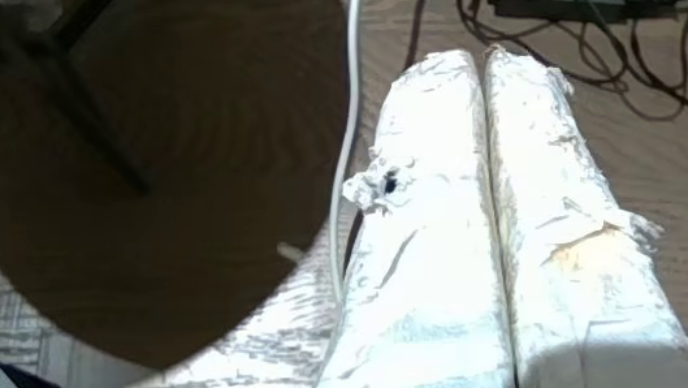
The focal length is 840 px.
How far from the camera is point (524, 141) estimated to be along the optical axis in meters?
0.09

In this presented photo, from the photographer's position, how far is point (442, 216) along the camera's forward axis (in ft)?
0.28

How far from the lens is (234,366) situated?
717mm

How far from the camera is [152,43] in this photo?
796mm

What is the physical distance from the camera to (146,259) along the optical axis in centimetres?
74.5

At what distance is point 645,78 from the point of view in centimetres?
70.8

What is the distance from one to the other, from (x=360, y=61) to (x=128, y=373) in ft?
1.09

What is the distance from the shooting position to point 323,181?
749mm

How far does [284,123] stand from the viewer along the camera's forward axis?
76.6cm

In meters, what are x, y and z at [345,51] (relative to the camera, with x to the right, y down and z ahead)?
(0.001, -0.134, 0.778)

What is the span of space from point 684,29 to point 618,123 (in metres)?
0.12

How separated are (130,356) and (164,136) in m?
0.19

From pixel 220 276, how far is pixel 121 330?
0.09 metres

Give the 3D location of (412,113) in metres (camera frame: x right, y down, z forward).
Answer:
(0.008, -0.009, 0.096)

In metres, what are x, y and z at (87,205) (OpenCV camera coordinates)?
(-0.226, 0.008, 0.760)

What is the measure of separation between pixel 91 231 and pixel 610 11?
0.50 meters

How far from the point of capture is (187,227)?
0.75 meters

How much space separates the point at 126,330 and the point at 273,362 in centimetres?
12.8
